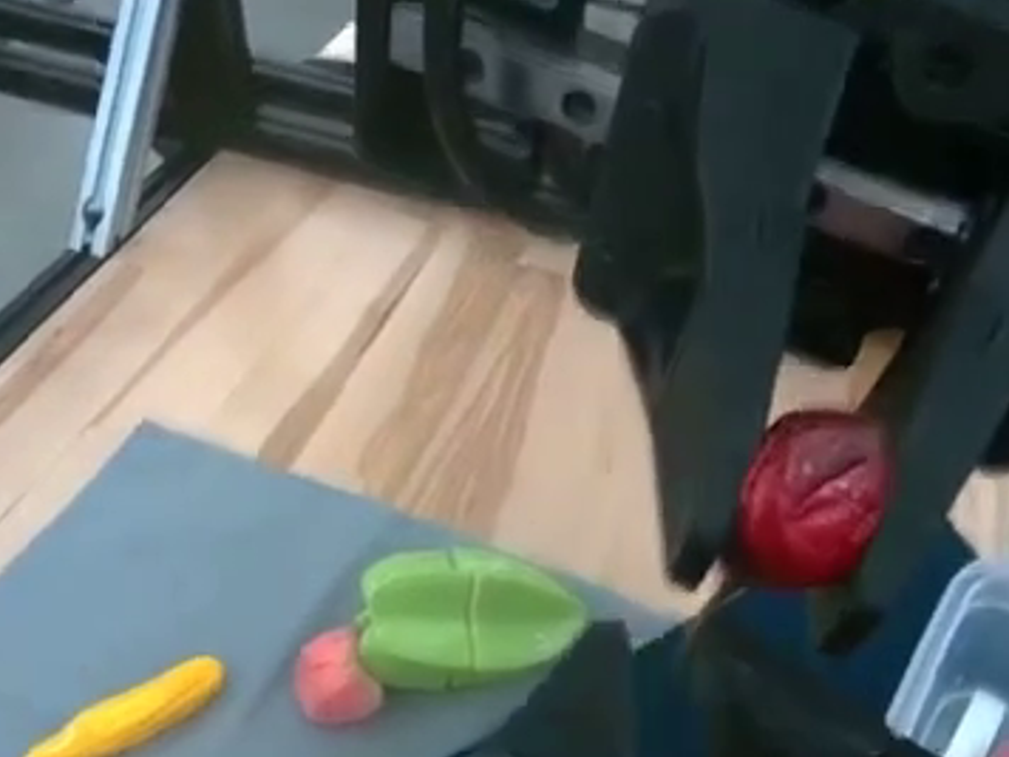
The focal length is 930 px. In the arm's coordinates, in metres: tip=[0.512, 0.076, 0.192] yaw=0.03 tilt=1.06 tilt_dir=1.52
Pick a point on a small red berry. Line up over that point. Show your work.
Small red berry: at (814, 497)
Going straight down, the gripper lands: below the picture
Error right in the picture ≈ 0.014 m
Error up in the picture ≈ 0.012 m
Picture right, in the arm's axes = (cos(yaw), sin(yaw)) = (cos(0.03), sin(0.03)) = (1.000, 0.030)
Picture up, in the arm's axes = (-sin(yaw), cos(yaw)) = (-0.030, 1.000)
Move = error right × picture right + error up × picture up = 0.014 × (1.000, 0.030) + 0.012 × (-0.030, 1.000) = (0.014, 0.012) m
Goal = tip + move = (0.512, 0.076) + (0.014, 0.012) = (0.526, 0.088) m
Distance to move = √(0.014² + 0.012²) = 0.018 m
Lined up before moving (within 0.02 m)? 0.018 < 0.02, so yes
